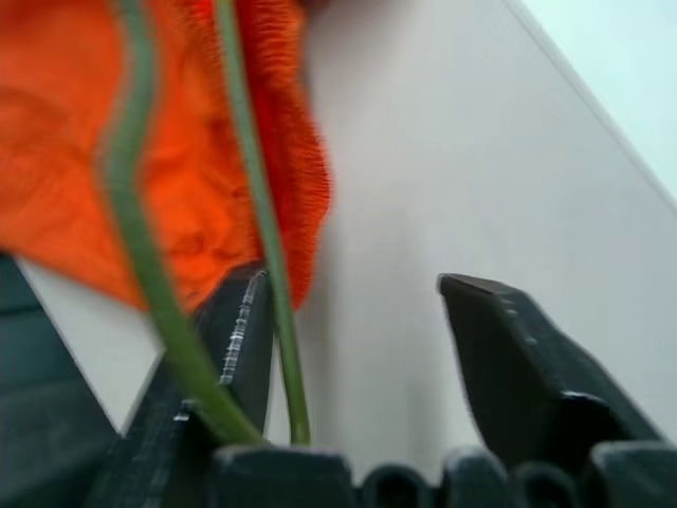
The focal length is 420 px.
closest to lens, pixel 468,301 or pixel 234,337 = Pixel 234,337.
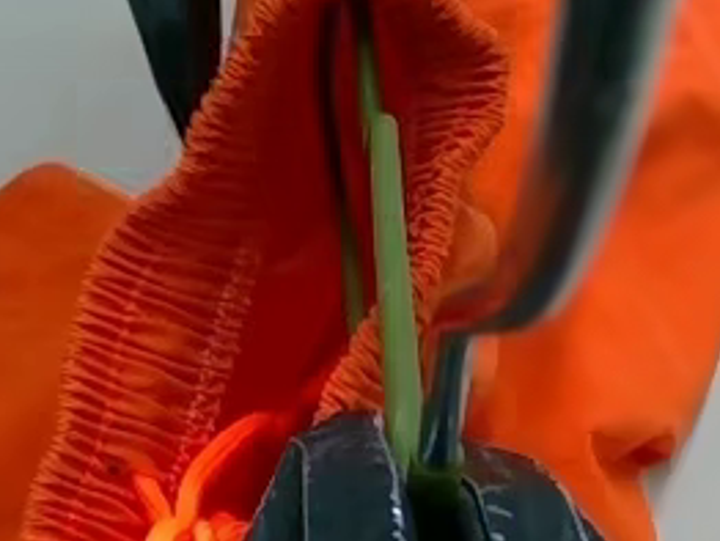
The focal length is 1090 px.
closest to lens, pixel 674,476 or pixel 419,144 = Pixel 419,144.
